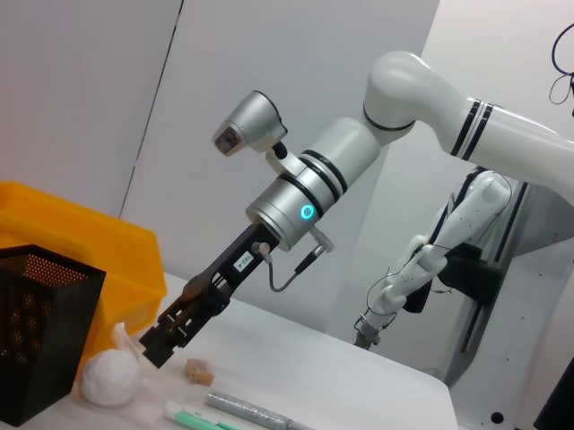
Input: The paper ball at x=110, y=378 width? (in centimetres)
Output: 4.9 cm
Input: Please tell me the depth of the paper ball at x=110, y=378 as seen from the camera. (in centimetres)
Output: 46.4 cm
